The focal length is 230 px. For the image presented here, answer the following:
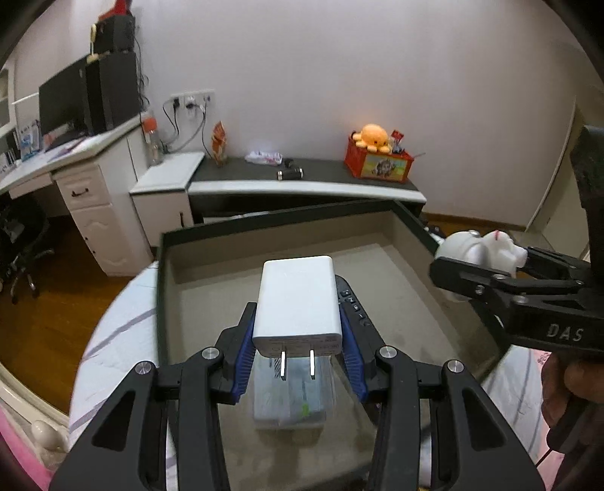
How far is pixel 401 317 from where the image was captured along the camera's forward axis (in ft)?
0.714

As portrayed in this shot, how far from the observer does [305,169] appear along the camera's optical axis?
3.738 feet

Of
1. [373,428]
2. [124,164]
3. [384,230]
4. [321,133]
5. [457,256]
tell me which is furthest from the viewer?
[321,133]

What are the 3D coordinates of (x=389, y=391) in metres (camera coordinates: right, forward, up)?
(0.028, 0.057, -0.043)

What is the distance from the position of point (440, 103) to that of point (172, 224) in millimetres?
1682

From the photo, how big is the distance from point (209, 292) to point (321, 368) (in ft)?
0.436

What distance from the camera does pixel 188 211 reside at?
0.984 m

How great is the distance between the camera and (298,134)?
45.70 inches

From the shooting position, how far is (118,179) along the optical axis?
750 millimetres

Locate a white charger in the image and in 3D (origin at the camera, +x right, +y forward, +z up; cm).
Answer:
(296, 302), at (0.0, 10.7, -2.5)

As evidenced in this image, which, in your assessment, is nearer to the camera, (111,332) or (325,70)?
(111,332)

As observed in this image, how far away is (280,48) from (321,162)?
674 millimetres

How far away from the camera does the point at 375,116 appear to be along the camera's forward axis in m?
1.105

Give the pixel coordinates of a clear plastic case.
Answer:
(291, 393)

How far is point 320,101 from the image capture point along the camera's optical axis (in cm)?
103.7

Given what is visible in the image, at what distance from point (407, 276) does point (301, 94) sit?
1113 mm

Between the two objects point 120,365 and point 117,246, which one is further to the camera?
point 117,246

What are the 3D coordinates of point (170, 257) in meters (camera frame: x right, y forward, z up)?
(-0.126, 0.207, -0.008)

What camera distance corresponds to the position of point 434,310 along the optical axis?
0.225m
